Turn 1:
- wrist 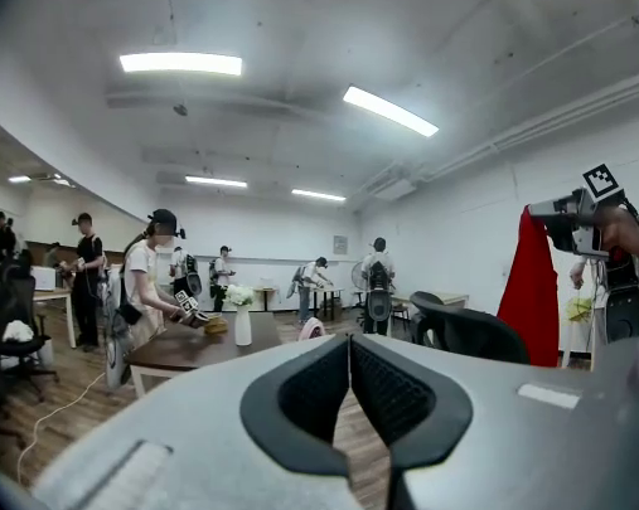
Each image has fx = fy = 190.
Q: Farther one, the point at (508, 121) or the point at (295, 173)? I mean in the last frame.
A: the point at (295, 173)
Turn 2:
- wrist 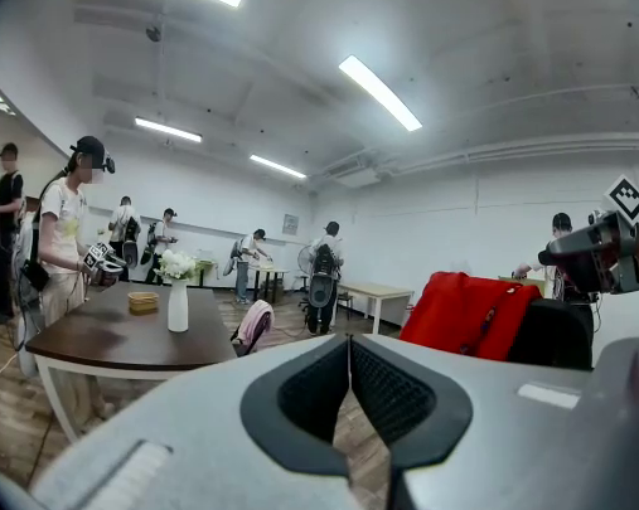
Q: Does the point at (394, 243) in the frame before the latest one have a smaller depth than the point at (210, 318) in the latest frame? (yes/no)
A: no
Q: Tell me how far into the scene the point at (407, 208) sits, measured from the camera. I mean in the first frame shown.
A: around 4.07m
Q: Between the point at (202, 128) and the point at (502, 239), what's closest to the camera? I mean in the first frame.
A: the point at (502, 239)
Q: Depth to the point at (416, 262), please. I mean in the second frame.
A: around 3.05m
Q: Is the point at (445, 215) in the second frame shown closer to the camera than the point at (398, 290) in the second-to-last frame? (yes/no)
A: yes
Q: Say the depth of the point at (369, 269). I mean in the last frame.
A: around 3.91m
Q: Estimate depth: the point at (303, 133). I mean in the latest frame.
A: around 3.49m
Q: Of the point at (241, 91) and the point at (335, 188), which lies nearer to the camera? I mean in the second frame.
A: the point at (241, 91)
